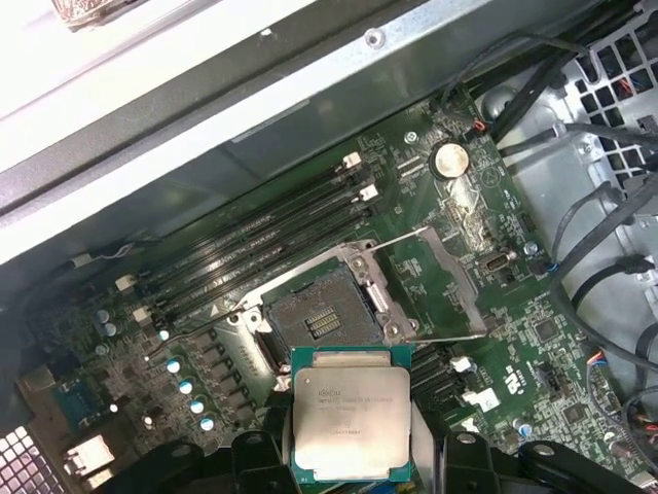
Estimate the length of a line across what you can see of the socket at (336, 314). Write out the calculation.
Real span ≈ 5.6 cm
Edges: (285, 342), (365, 300)
Apparent span = √((365 − 285)² + (342 − 300)²) = 90 px
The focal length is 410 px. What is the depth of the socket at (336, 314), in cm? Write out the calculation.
Distance from the camera = focal length × real span / apparent span = 410 × 5.6 / 90 = 25.5 cm
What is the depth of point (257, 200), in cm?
24.7
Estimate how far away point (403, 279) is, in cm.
25.3
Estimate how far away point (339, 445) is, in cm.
14.5
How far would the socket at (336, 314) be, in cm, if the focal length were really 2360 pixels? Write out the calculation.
Distance from the camera = focal length × real span / apparent span = 2360 × 5.6 / 90 = 146.8 cm
